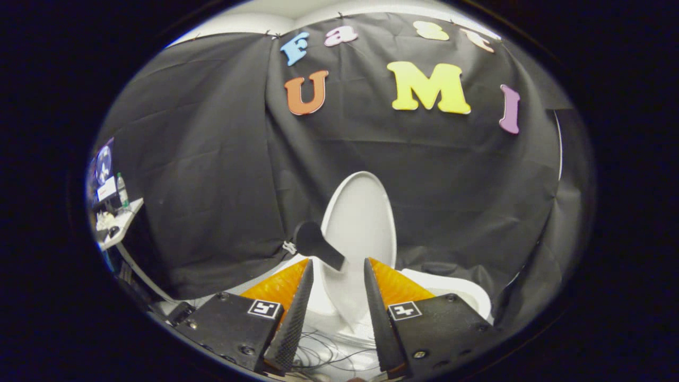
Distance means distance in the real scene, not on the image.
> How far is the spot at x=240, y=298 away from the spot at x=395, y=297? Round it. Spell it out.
four inches
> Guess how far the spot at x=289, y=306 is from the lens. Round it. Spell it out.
three inches
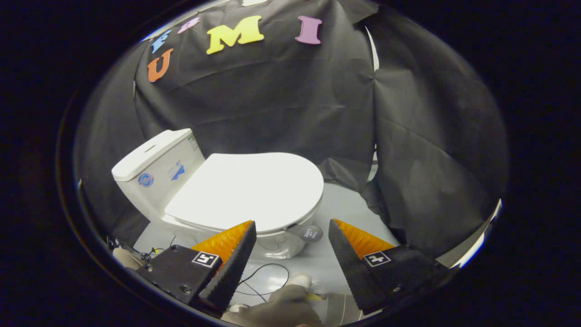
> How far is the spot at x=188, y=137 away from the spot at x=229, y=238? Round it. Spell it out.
twenty-three inches
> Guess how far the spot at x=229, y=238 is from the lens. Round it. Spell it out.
four inches
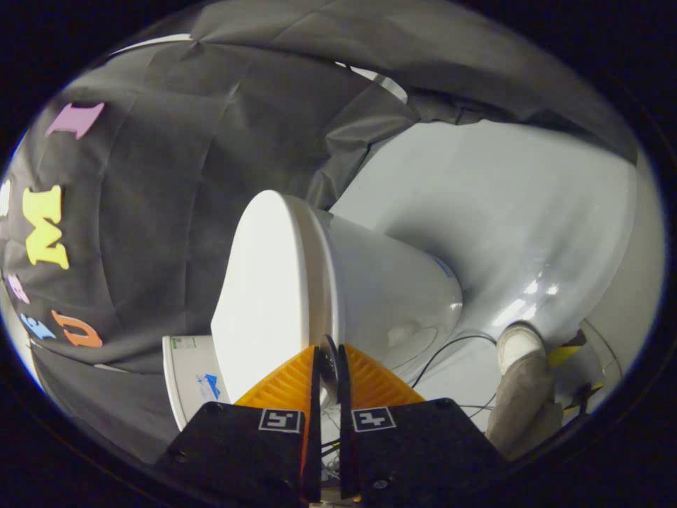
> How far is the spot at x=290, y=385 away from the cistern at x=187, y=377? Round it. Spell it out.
twenty inches
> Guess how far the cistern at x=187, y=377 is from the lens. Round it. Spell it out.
fourteen inches
